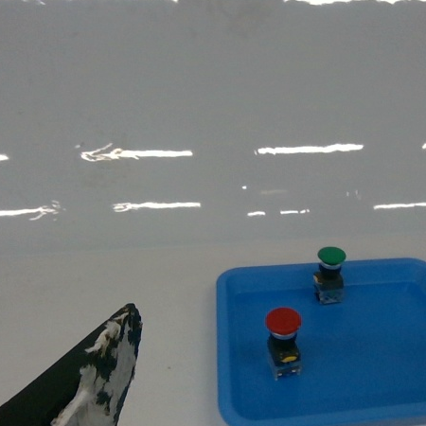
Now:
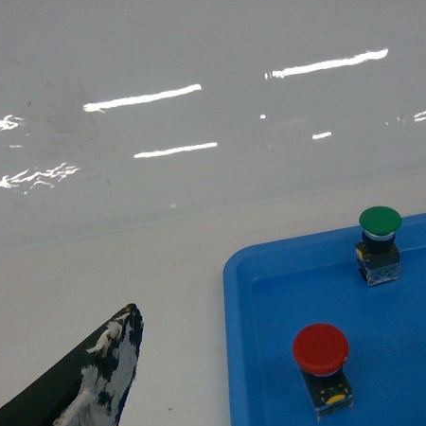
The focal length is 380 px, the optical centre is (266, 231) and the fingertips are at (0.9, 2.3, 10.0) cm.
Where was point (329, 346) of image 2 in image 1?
[289, 319]
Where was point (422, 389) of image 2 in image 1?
[349, 368]
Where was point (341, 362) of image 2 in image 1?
[295, 329]
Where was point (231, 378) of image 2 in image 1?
[219, 344]
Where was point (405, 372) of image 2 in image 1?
[339, 357]
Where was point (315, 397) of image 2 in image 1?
[276, 357]
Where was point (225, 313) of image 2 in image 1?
[217, 307]
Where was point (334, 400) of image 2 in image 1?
[288, 359]
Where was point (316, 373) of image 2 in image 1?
[279, 336]
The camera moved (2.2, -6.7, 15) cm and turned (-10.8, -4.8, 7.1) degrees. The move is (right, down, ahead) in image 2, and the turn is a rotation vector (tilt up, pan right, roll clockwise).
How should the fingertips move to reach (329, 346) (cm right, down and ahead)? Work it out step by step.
In image 1: (289, 319)
Lens distortion: small
Without the rotation = (289, 319) rotated by (10.8, 4.8, -7.1) degrees = (326, 241)
Shift in y = 241 - 346 = -105 px
Pixels from centre = 241 - 231 = 10 px
Depth = (focal length * move down - pixels from centre * move ahead) / shift = (380 * (-6.7) - 10 * 15) / (-105) = (-2546 - 150) / (-105) = -2696 / (-105) = 25.7 cm
Right of the camera = (x - centre x) * depth / focal length = (329 - 266) * 25.7 / 380 = 4.3 cm
Down from the camera = (y - centre y) * depth / focal length = (346 - 231) * 25.7 / 380 = 7.8 cm
Offset = (right, down, depth) - fingertips = (4.3, 7.8, 25.7) - (0.9, 2.3, 10.0) = (3.4, 5.5, 15.7) cm
Would the fingertips close on that exact spot? no
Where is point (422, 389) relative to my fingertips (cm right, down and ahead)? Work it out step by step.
In image 1: (349, 368)
Lens distortion: small
Without the rotation = (349, 368) rotated by (10.8, 4.8, -7.1) degrees = (390, 281)
Shift in y = 281 - 389 = -108 px
Pixels from centre = 281 - 231 = 50 px
Depth = (focal length * move down - pixels from centre * move ahead) / shift = (380 * (-6.7) - 50 * 15) / (-108) = (-2546 - 750) / (-108) = -3296 / (-108) = 30.5 cm
Right of the camera: about 12.7 cm
Down from the camera: about 12.9 cm
Offset = (right, down, depth) - fingertips = (12.7, 12.9, 30.5) - (0.9, 2.3, 10.0) = (11.8, 10.6, 20.5) cm
Would the fingertips close on that exact spot? no
